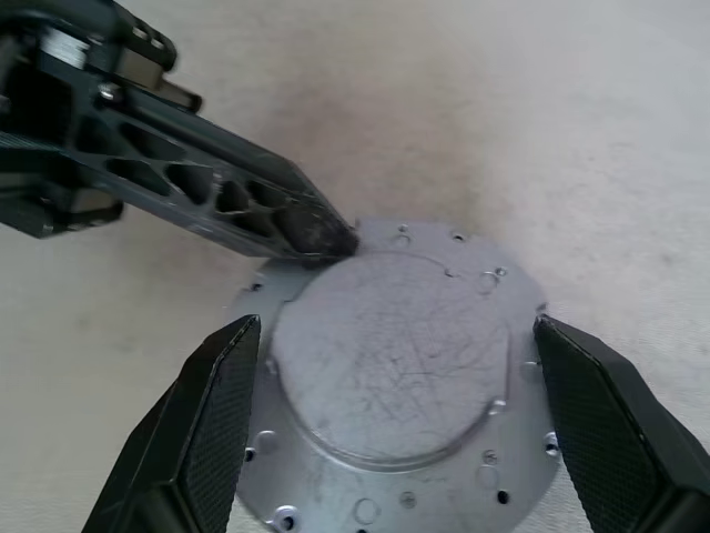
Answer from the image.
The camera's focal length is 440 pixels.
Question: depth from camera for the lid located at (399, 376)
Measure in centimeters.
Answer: 9.5 centimeters.

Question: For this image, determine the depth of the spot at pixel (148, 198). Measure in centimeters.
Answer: 10.6 centimeters.

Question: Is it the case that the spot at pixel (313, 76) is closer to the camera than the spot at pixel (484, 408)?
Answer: No.

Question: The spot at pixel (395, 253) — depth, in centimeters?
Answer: 11.6 centimeters.

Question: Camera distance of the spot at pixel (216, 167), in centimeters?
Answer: 10.0 centimeters.

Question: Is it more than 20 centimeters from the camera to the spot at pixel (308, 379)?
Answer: No.

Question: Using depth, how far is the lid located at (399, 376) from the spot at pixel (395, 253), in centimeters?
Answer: 3.4 centimeters.

